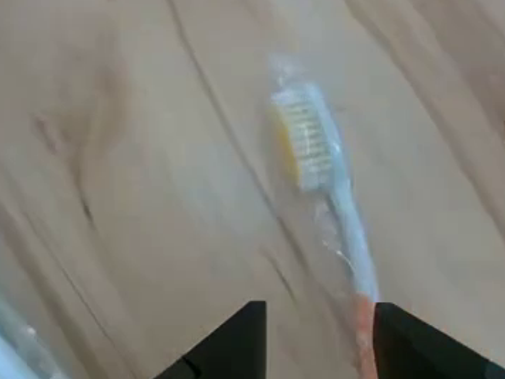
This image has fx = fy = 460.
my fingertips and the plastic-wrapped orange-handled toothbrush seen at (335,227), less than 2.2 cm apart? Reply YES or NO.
NO.
